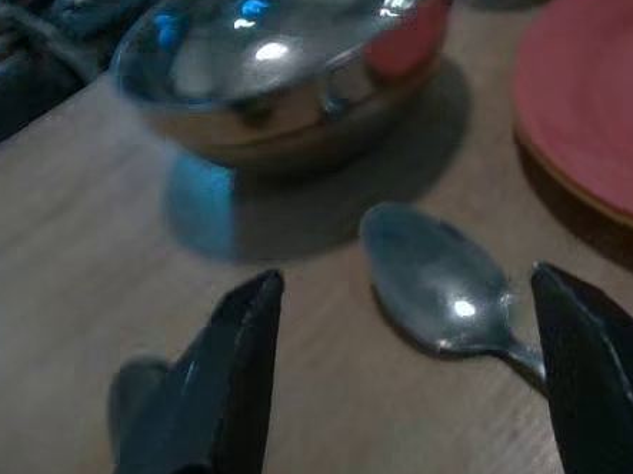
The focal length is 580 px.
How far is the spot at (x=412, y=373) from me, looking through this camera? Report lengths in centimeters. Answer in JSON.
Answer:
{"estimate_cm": 18.6}
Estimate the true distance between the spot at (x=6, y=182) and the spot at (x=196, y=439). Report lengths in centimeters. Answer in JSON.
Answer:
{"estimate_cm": 39.7}
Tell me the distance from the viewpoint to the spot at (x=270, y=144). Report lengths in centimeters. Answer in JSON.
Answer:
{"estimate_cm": 24.2}
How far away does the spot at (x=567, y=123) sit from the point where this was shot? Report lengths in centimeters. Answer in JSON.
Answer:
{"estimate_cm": 22.2}
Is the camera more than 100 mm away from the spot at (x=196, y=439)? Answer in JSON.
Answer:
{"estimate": false}
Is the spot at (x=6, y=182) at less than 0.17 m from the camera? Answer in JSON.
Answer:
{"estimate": false}
